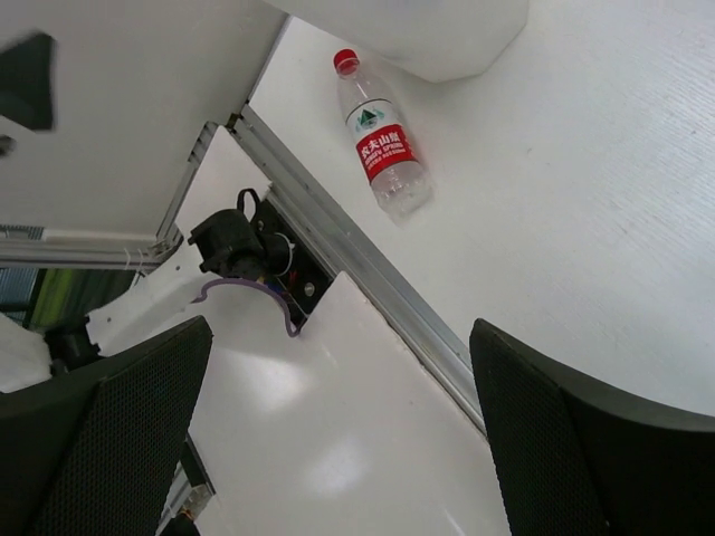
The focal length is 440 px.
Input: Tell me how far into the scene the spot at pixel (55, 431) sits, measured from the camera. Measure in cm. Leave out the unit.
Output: 7.3
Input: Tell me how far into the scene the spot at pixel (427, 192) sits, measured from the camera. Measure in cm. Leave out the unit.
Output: 52.4
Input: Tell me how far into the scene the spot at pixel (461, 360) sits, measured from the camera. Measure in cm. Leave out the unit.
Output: 49.9
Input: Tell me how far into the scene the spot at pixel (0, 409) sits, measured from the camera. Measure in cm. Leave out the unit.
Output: 7.3
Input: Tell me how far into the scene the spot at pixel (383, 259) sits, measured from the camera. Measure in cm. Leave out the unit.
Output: 56.7
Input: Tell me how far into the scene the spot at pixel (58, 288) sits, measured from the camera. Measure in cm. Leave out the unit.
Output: 273.0
